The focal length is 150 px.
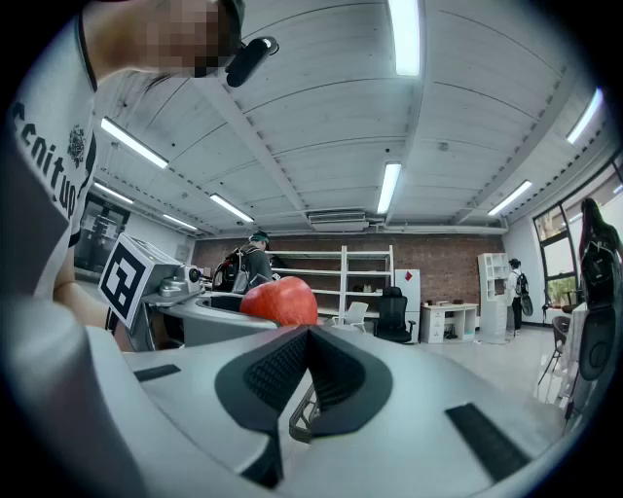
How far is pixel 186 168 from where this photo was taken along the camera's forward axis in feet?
5.99

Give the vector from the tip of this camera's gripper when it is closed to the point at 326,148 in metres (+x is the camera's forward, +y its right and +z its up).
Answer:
(1.511, 0.168, 1.268)

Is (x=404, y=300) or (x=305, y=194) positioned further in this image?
(x=305, y=194)

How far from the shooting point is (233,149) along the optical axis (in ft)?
5.26

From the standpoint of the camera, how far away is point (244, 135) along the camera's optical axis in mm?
1281

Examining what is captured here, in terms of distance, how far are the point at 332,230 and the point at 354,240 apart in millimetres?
592

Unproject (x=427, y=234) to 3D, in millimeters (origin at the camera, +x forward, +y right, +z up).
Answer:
(2959, 2691, 277)

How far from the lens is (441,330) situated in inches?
78.47

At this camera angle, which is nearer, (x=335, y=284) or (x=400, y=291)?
(x=400, y=291)

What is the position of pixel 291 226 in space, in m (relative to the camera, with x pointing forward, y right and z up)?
(3.914, -0.591, 0.553)

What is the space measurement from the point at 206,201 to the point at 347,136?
3.12 meters

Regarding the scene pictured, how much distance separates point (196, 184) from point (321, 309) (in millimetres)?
3496

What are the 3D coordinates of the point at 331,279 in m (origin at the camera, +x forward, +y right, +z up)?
(3.179, 0.395, -0.727)

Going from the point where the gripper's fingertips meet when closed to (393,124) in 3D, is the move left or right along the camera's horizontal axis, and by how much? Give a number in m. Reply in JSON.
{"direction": "right", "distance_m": 0.853}

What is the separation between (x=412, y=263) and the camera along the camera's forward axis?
291.9cm

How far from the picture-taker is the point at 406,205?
8.581 feet

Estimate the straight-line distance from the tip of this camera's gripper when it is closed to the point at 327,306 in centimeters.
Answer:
317.5

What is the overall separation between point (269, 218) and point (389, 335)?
3.46 meters

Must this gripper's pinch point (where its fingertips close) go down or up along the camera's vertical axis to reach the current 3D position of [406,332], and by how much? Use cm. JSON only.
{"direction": "down", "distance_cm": 118.9}

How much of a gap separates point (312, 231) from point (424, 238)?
2724mm

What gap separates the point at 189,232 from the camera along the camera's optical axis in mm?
4491

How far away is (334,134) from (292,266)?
2860 mm

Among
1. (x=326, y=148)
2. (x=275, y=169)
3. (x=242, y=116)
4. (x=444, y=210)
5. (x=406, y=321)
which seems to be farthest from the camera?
(x=444, y=210)

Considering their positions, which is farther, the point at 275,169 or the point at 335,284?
the point at 335,284

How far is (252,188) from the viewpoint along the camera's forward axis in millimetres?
2446

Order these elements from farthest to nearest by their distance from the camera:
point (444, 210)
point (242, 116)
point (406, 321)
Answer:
1. point (444, 210)
2. point (406, 321)
3. point (242, 116)

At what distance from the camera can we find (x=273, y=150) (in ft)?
5.47
